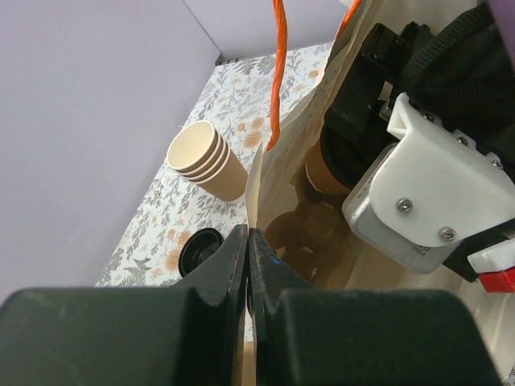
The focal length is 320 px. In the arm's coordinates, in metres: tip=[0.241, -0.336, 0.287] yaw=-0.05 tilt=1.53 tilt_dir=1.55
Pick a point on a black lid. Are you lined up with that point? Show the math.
Black lid: at (204, 241)
Spot straight below the gripper: (370, 343)
Error right in the picture ~ -0.228 m
Error up in the picture ~ 0.175 m
Picture right, in the arm's axes = (cos(yaw), sin(yaw)) = (cos(-0.05), sin(-0.05)) = (0.999, -0.050)
Picture up, in the arm's axes = (-sin(yaw), cos(yaw)) = (0.050, 0.999)
Move = error right * picture right + error up * picture up = -0.228 * (0.999, -0.050) + 0.175 * (0.050, 0.999) = (-0.219, 0.186) m
New position = tip + move = (0.241, -0.336) + (-0.219, 0.186) = (0.022, -0.150) m
Distance to move = sqrt((-0.219)**2 + 0.186**2) = 0.287 m
Lined up (within 0.02 m)? 0.287 >= 0.02, so no
